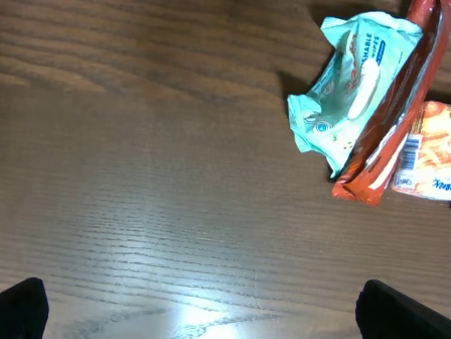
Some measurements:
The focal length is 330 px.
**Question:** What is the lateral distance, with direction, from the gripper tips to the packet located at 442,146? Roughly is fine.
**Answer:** right by 0.19 meters

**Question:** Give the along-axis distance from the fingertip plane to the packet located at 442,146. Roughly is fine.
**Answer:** 0.17 meters

